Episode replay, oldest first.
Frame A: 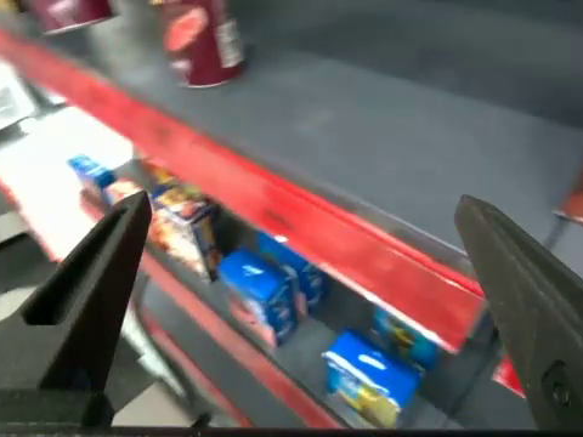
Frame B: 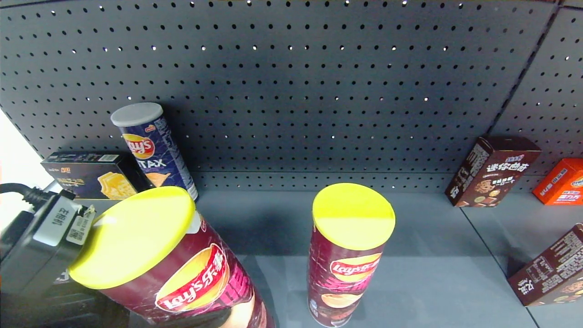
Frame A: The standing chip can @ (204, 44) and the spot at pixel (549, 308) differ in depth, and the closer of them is the spot at pixel (549, 308).
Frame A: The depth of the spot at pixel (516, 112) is 26 centimetres.
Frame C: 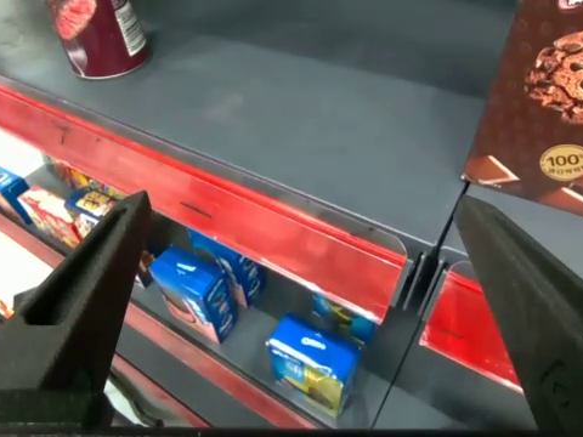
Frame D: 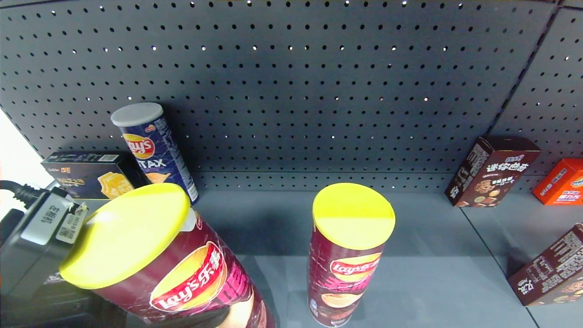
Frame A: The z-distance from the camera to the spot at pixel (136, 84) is 35 centimetres.
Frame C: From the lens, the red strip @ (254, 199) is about 22 centimetres away.
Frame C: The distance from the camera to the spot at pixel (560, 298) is 8 centimetres.
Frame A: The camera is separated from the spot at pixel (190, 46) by 31 centimetres.
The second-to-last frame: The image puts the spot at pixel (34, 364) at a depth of 7 centimetres.
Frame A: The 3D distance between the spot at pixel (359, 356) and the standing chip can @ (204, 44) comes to 34 centimetres.
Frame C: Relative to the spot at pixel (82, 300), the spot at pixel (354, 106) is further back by 18 centimetres.
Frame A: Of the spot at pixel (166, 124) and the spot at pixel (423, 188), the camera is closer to the spot at pixel (423, 188).
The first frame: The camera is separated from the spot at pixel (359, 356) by 43 centimetres.
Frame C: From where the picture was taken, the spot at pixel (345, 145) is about 24 centimetres away.
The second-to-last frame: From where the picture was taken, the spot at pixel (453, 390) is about 50 centimetres away.
